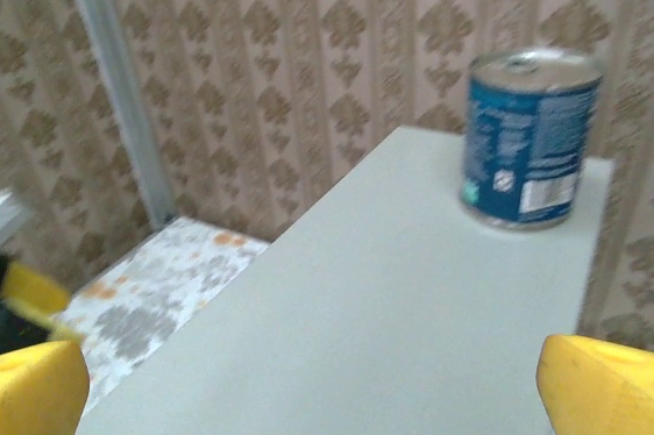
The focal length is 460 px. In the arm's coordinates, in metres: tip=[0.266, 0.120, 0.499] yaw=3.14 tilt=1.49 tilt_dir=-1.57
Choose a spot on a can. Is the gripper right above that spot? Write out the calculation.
Can: pixel (532, 97)
Going straight down, the gripper lands: below the image
Gap right in the image ~ 0.140 m
Gap up in the image ~ 0.207 m
Image right, in the arm's axes = (cos(yaw), sin(yaw)) = (cos(3.14), sin(3.14)) = (-1.000, 0.002)
Image up, in the arm's axes = (-sin(yaw), cos(yaw)) = (-0.002, -1.000)
Move = gap right * image right + gap up * image up = 0.140 * (-1.000, 0.002) + 0.207 * (-0.002, -1.000) = (-0.140, -0.207) m
Target = tip + move = (0.266, 0.120) + (-0.140, -0.207) = (0.126, -0.087) m
Length of the move = sqrt((-0.140)**2 + (-0.207)**2) = 0.250 m
Lined up (within 0.02 m)? 0.250 >= 0.02, so no
